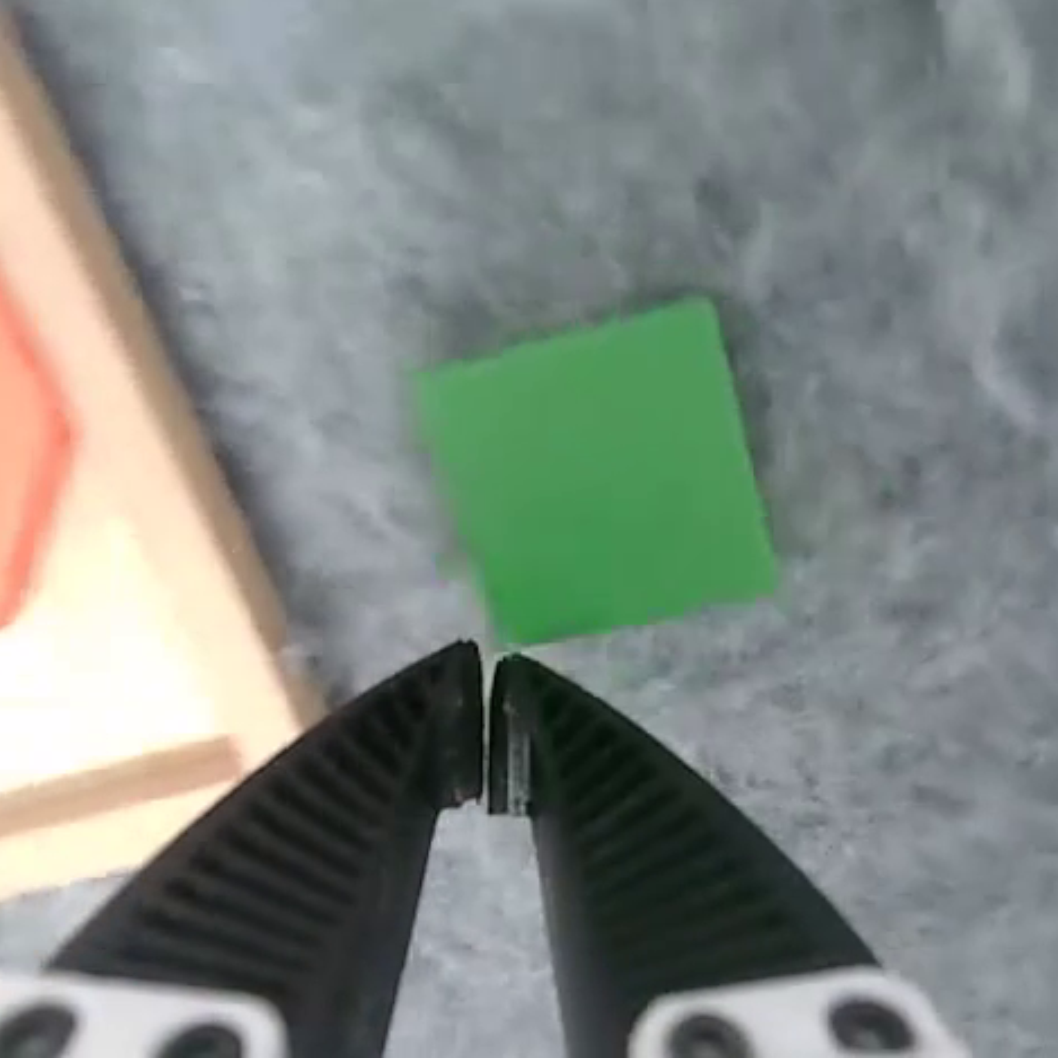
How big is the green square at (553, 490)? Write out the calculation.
True size ≈ 3.5 cm
Edges: (451, 516), (744, 443)
Apparent size = √((744 − 451)² + (516 − 443)²) = 302 px
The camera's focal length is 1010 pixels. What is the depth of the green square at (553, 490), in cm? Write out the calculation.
Depth = focal length × true size ÷ apparent size = 1010 × 3.5 ÷ 302 = 11.7 cm
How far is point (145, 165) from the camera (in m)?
0.118
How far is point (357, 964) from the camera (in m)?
0.083
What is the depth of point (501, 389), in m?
0.115
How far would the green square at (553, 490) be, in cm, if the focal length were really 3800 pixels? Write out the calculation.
Depth = focal length × true size ÷ apparent size = 3800 × 3.5 ÷ 302 = 44.0 cm
